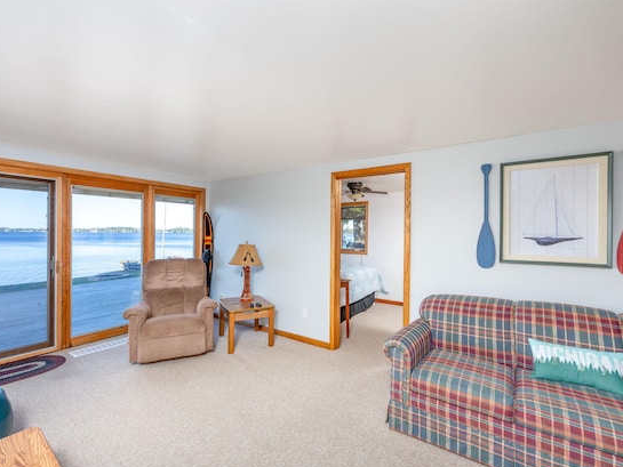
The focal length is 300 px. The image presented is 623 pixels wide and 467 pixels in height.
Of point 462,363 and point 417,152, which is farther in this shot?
point 417,152

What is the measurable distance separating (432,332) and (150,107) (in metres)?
2.82

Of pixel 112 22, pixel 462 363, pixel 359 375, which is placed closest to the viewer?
pixel 112 22

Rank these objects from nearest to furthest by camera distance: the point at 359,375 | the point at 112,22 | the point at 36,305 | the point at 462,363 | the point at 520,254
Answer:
the point at 112,22
the point at 462,363
the point at 520,254
the point at 359,375
the point at 36,305

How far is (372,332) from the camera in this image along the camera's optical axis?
4362 millimetres

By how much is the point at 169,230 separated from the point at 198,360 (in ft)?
7.51

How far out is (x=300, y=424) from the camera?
2277mm

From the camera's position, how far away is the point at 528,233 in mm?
2535

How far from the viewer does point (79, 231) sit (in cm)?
394

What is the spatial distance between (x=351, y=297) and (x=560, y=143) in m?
3.28

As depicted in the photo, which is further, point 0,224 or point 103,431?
point 0,224

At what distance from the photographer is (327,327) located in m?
3.81

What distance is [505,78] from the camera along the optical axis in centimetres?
166

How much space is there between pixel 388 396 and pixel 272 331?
5.41ft

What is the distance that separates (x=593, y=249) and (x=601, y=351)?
2.54 ft

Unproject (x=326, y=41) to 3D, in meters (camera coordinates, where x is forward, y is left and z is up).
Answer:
(1.39, -0.07, 0.89)

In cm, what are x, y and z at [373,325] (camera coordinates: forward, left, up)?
(469, -97, -144)

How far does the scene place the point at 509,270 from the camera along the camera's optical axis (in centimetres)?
263

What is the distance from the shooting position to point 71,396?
267 centimetres

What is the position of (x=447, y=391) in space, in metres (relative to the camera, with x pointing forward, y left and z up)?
(1.95, -0.89, -1.03)

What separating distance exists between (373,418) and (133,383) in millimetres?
2217

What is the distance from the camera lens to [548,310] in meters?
2.22

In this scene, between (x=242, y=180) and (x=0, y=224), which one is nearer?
(x=0, y=224)
